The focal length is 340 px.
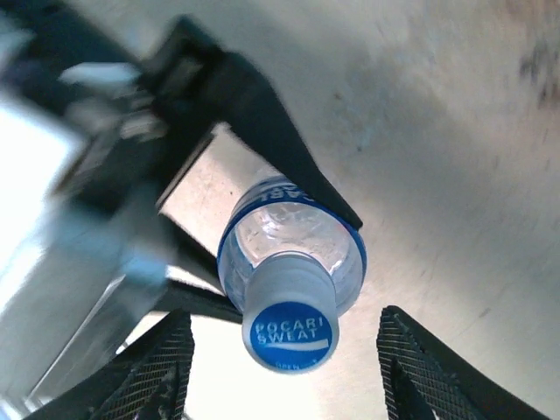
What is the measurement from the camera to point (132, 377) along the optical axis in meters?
0.061

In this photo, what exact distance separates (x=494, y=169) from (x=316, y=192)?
0.657 ft

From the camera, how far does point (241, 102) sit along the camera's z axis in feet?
0.346

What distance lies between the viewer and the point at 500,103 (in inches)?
10.41

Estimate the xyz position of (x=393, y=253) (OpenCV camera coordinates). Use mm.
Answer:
(87, 35, 263)

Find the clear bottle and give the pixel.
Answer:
(292, 250)

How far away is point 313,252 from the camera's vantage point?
0.137m

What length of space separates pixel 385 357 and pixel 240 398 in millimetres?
214

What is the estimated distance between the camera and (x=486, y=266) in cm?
25.5

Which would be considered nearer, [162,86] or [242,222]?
[162,86]

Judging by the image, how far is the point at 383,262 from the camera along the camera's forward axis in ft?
0.863

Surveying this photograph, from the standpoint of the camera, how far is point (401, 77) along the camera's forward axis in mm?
274

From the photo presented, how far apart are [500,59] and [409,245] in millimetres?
164

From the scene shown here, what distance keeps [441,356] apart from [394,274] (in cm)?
20.6

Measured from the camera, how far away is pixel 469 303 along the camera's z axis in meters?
0.254

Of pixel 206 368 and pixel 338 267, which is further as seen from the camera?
pixel 206 368

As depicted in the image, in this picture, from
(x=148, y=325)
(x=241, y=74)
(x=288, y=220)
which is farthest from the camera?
(x=148, y=325)

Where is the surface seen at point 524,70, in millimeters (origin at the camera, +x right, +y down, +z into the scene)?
(191, -107, 265)
